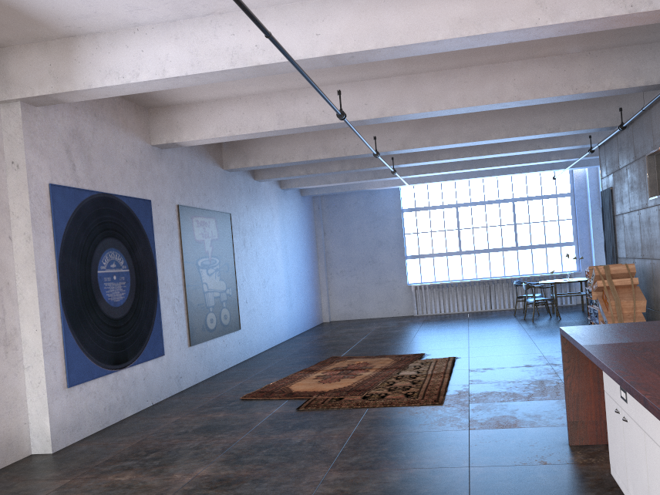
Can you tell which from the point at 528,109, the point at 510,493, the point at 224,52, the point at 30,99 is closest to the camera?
the point at 510,493

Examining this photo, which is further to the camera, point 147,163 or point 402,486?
point 147,163

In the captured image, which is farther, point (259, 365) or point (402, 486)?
point (259, 365)

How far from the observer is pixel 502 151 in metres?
13.1

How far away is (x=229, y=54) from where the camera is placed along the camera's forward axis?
6285 mm

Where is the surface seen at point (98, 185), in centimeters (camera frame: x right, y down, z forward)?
(-270, -72, 808)

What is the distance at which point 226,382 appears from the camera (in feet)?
33.2

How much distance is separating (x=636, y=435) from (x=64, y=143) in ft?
20.8

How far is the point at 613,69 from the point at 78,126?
6360 millimetres

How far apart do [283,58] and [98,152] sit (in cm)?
309

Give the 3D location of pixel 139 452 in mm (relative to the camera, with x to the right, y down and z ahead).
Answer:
(-1804, 1946, 6469)

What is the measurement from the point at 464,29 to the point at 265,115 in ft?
12.8

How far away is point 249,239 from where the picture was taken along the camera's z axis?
528 inches

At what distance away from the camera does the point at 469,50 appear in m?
7.99

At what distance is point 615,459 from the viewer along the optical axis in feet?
13.7

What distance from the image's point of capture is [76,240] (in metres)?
7.51

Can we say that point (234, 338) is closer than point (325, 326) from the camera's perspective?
Yes

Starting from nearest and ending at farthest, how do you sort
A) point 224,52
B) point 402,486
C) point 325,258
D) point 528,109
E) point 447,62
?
point 402,486 < point 224,52 < point 447,62 < point 528,109 < point 325,258

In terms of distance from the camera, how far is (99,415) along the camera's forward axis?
761cm

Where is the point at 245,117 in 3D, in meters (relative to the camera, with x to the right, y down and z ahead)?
(-1.13, -1.74, 9.28)

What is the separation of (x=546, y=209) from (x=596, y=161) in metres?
2.23

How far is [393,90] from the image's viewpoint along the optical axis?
350 inches

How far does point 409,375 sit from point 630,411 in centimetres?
564
